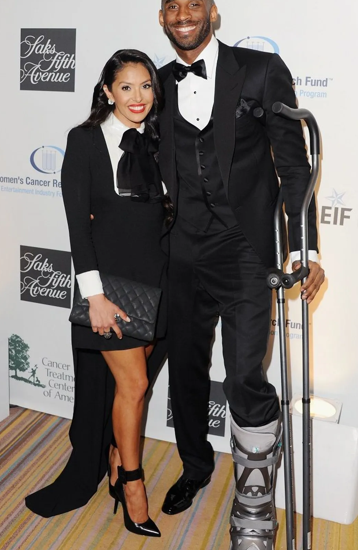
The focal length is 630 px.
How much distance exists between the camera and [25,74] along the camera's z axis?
305 centimetres

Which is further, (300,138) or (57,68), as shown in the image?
(57,68)

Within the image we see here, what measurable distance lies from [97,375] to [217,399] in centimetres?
72

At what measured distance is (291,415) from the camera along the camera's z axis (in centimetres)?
257

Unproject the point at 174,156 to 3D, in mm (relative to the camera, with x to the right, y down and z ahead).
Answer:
(-16, -428, 2257)

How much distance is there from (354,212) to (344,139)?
31 cm

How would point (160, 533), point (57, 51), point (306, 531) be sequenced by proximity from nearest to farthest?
point (306, 531) < point (160, 533) < point (57, 51)

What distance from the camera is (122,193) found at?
7.37 feet

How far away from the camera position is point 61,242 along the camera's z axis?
10.4 feet

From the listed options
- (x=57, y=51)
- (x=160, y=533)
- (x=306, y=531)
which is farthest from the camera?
(x=57, y=51)

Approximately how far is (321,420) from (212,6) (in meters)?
1.65

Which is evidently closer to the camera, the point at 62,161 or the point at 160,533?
the point at 160,533

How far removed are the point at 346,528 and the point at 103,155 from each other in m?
1.79

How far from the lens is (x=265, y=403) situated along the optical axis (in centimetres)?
228

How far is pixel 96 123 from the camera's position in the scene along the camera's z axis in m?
2.26

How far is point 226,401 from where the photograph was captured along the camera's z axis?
310cm

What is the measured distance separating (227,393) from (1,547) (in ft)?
3.45

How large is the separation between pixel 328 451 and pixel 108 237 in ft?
4.08

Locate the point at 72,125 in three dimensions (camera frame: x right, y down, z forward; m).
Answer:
(-0.51, -0.72, 3.02)

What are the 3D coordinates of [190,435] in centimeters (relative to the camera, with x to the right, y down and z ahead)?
(5, 69, 271)

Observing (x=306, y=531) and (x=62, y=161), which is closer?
(x=306, y=531)

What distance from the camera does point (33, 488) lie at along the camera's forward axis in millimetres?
2771

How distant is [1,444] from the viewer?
10.3 ft
